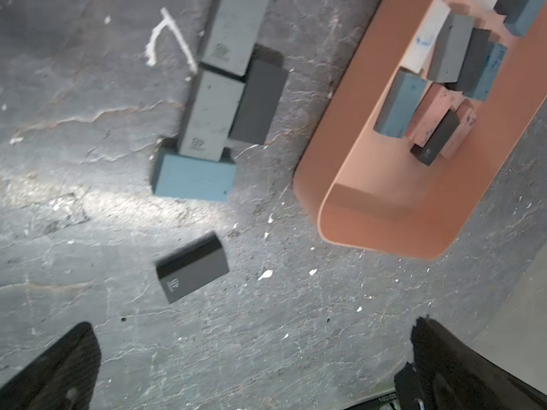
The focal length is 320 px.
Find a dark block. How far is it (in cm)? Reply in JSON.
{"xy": [426, 153], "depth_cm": 27.2}
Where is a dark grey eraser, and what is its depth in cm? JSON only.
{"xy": [195, 265], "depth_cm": 20.9}
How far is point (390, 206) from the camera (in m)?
0.296
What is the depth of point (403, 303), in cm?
40.0
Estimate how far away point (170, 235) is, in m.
0.202
